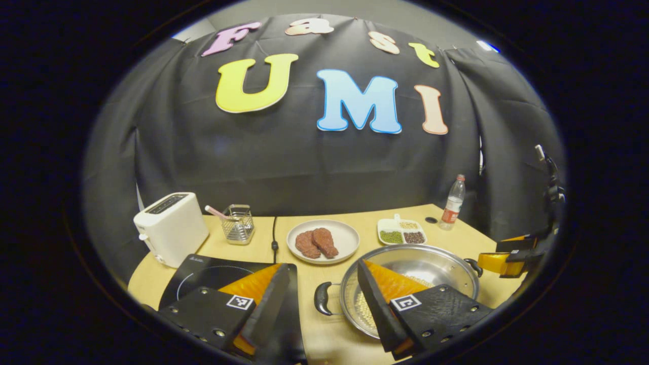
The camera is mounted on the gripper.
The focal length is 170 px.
Quick one: the point at (240, 241) or the point at (276, 150), which is farther out from the camera?
Answer:
the point at (276, 150)
Need depth of the point at (285, 78) from the camera. [inches] A rough figure will do. Write numbers in words.
Answer:
nineteen inches
How far away from the viewer does the point at (416, 212) sit? [inches] A rough figure will do. Write numbers in words.
Answer:
twenty-five inches
Assess if the point at (323, 230) is at a larger distance from the camera than the point at (276, 189).
Answer:
no
So how far away from us is the point at (257, 152) in this picture? [inches] A rough figure will do. Write numbers in words.
Answer:
twenty-two inches
